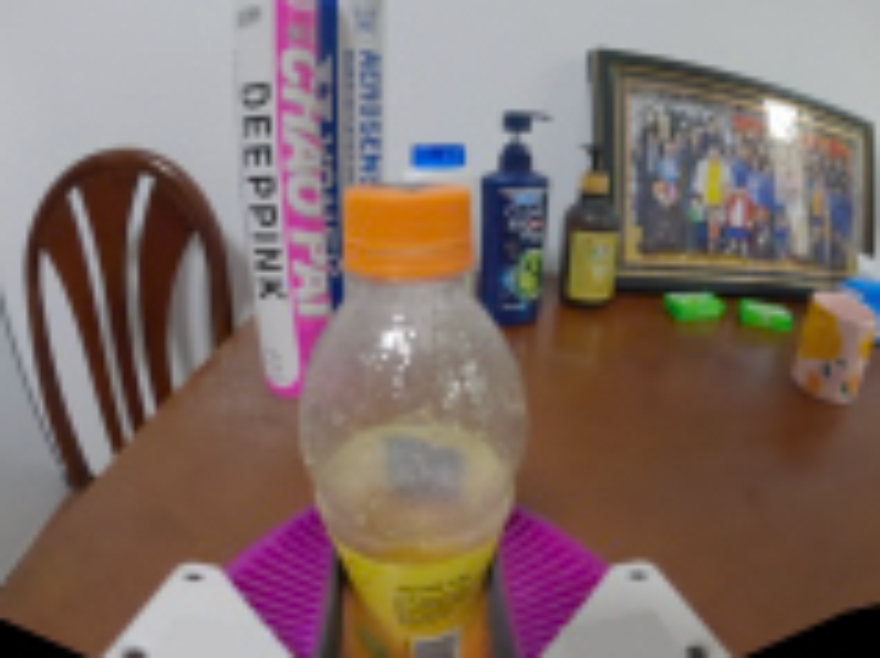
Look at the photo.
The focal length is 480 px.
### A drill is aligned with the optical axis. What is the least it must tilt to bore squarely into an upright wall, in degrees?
24

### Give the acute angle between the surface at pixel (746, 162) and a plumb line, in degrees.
11

